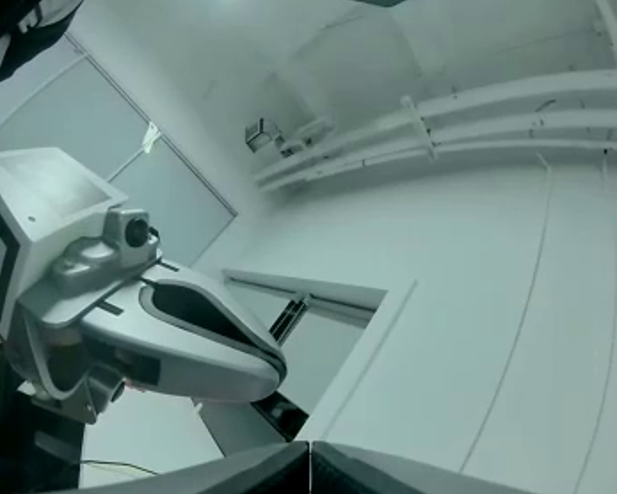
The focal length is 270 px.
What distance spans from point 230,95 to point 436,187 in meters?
2.67

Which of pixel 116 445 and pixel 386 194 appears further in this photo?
pixel 386 194

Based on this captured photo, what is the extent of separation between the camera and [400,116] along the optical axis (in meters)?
1.65

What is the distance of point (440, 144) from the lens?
162.4cm

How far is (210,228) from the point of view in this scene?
2880mm

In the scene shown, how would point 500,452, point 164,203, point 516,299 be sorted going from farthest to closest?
point 164,203
point 516,299
point 500,452

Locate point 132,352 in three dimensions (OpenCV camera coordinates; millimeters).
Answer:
(-94, 52, 119)

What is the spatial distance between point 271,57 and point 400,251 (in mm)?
2837

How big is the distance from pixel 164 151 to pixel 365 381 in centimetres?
287.7

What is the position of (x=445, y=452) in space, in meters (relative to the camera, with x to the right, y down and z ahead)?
(0.405, 0.572, 0.577)

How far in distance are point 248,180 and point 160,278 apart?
10.439 ft

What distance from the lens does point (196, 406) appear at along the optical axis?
1.24 m

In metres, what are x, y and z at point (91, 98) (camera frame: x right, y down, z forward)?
(-2.162, -1.625, 2.241)

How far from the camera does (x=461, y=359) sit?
775 millimetres

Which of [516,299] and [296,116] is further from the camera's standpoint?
[296,116]

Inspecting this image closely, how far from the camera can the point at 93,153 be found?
223.6cm

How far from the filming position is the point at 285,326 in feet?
5.69

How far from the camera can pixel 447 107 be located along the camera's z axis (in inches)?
56.11

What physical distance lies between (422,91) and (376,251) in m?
1.68

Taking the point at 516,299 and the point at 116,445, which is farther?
the point at 516,299

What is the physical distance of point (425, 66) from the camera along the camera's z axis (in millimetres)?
2046

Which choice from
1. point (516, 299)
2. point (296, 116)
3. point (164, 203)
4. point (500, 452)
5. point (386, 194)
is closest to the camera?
point (500, 452)

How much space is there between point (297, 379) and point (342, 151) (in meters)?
1.91
